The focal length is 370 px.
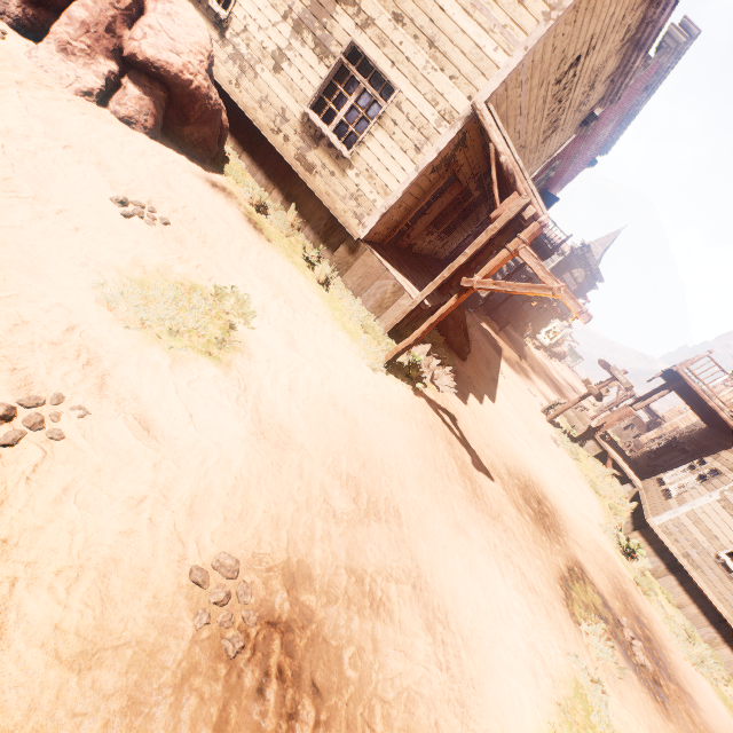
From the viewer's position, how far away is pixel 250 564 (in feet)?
9.13

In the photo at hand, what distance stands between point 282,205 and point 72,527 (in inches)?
303

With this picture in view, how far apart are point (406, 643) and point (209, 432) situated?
259 cm

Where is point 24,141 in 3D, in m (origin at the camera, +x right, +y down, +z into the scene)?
(-3.71, -2.45, 3.98)

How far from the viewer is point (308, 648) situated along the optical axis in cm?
268

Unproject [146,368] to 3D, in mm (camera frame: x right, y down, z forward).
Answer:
(-1940, 15, 3225)

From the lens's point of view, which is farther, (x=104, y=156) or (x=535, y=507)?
(x=535, y=507)

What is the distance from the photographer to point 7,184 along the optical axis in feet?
11.2

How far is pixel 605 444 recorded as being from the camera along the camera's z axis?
15.4 m

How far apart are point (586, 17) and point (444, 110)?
9.79 feet

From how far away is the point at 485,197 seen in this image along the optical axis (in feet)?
40.9

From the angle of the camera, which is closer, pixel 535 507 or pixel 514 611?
pixel 514 611

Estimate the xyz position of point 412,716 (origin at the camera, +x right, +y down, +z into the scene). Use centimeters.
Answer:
(37, 279, 292)

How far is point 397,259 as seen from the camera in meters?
9.01

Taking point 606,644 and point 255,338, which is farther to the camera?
point 606,644

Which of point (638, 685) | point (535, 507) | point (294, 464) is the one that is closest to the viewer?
point (294, 464)

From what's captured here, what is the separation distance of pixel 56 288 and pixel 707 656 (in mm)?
14250

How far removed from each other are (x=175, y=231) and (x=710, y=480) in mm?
15658

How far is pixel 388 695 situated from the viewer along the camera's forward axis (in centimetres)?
288

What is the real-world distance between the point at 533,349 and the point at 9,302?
33634mm

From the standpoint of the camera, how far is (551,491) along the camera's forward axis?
9.30m

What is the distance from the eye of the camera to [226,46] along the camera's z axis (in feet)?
25.8

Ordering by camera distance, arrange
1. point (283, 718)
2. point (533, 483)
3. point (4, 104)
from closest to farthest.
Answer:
1. point (283, 718)
2. point (4, 104)
3. point (533, 483)
